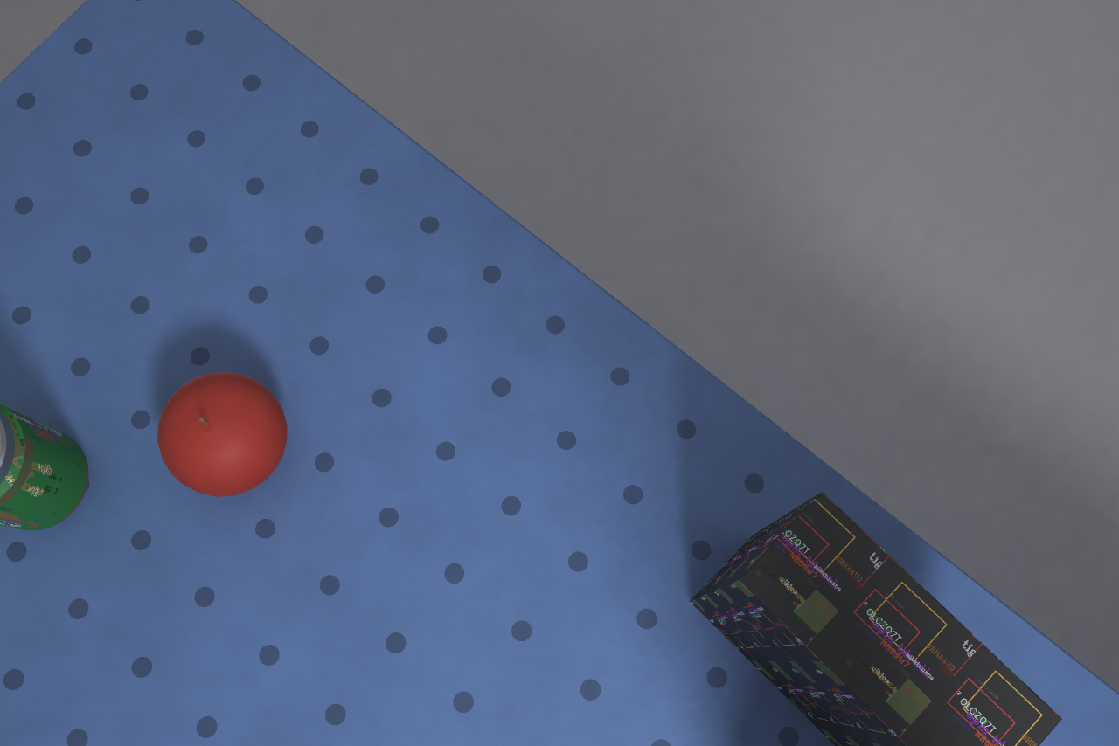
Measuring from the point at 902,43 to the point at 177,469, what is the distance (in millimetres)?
1301

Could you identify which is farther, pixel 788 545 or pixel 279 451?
pixel 279 451

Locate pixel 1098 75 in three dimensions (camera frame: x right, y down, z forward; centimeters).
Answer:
(77.3, -42.7, 163.9)

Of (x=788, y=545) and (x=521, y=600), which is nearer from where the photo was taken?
(x=788, y=545)

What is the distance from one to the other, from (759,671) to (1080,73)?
124.8 centimetres

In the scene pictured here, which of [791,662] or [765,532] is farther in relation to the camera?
[765,532]

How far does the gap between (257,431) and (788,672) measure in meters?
0.357

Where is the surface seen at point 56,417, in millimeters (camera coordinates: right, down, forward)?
(-349, 31, 793)

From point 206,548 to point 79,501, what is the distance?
0.299ft

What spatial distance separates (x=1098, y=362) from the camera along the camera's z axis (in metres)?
1.535

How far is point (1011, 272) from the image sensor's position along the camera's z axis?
1566 mm

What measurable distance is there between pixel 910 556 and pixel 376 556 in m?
0.361

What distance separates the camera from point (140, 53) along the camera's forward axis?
2.825ft

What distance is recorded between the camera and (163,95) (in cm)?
85.3

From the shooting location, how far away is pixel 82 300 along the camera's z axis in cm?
81.3

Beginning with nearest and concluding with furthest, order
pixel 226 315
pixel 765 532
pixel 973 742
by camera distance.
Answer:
pixel 973 742 → pixel 765 532 → pixel 226 315

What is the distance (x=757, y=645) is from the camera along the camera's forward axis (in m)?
0.676

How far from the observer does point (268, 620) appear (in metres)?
0.760

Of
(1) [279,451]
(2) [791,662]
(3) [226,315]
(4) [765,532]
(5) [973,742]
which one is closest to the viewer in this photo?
(5) [973,742]

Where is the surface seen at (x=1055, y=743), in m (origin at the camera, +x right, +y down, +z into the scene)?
(0.323, 0.241, 0.743)

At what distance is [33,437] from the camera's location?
70.0 cm

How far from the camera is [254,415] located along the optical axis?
0.726m

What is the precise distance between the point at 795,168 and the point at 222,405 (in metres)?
1.081
